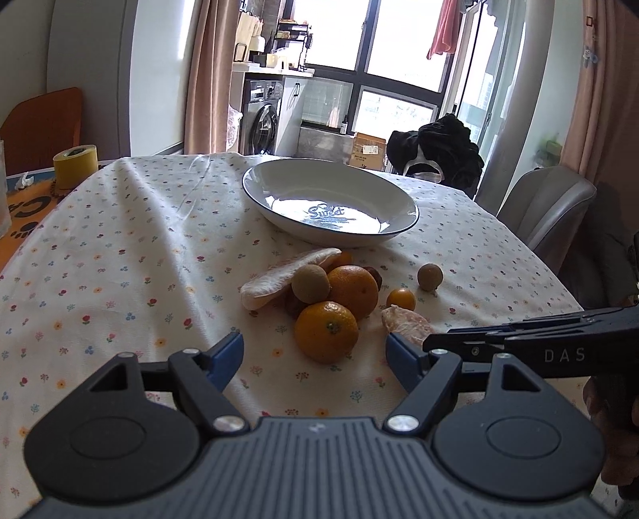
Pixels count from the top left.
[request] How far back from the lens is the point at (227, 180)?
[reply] about 15.9 inches
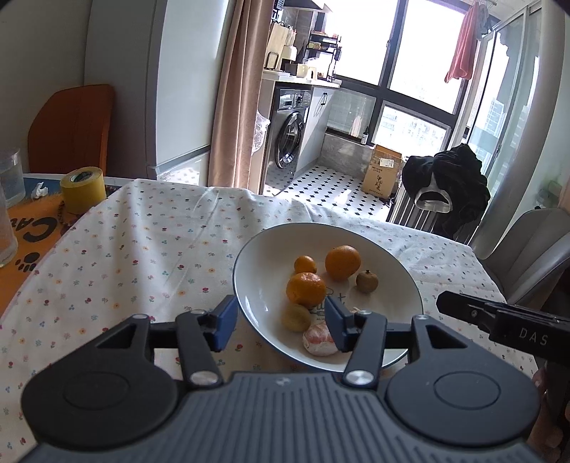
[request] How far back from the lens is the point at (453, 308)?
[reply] about 6.4 inches
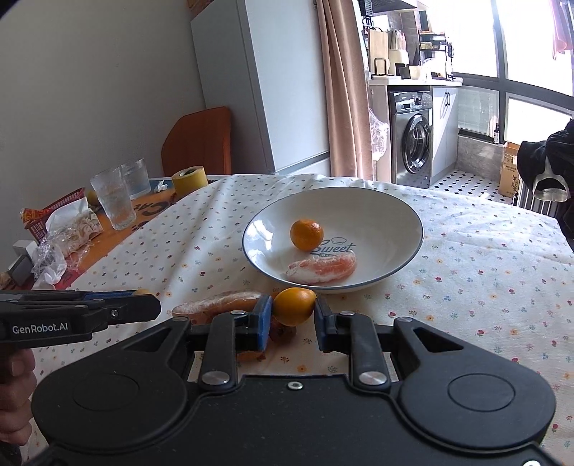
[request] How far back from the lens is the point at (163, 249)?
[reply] about 15.1 inches
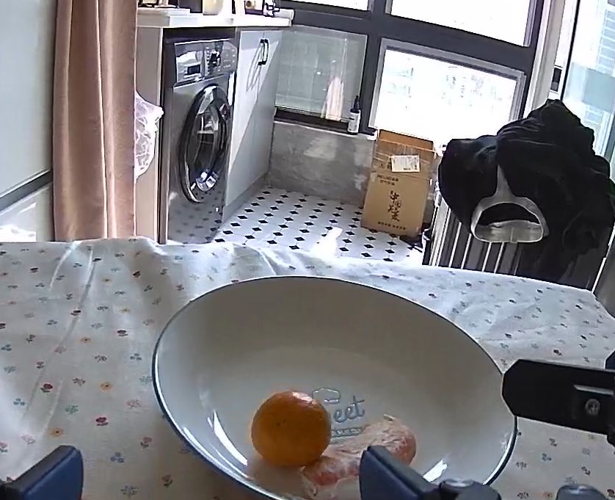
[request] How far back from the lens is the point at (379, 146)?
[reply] about 98.1 inches
